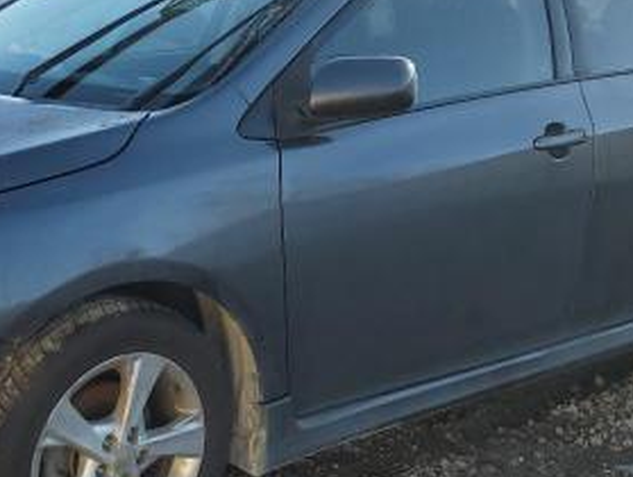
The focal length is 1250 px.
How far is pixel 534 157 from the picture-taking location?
384cm

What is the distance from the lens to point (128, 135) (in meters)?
3.01

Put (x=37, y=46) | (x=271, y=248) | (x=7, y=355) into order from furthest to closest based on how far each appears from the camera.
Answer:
(x=37, y=46) > (x=271, y=248) > (x=7, y=355)

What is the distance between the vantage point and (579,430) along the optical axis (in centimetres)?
448

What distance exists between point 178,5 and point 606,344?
1.83m

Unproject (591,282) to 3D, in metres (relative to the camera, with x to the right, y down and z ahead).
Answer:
(0.88, 0.14, 4.15)

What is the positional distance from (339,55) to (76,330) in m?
1.15

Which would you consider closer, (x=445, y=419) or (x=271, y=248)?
(x=271, y=248)

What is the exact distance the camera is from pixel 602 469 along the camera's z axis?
419 cm

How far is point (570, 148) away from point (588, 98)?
0.23 meters

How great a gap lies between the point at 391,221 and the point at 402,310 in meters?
0.26

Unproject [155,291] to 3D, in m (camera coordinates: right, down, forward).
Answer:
(-0.40, 0.13, 3.05)

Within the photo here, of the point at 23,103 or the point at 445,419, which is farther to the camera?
the point at 445,419

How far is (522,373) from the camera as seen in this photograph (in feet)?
13.0

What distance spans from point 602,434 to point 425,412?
1041mm

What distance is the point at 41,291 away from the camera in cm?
271

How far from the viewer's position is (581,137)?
3997 millimetres

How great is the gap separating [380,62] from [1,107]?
3.29ft

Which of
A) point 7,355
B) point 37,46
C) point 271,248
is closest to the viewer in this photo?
point 7,355

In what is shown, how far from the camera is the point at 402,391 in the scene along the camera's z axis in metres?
3.62

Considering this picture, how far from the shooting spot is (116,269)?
285cm

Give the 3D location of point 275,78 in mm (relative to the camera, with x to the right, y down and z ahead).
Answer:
(-108, -416, 3264)
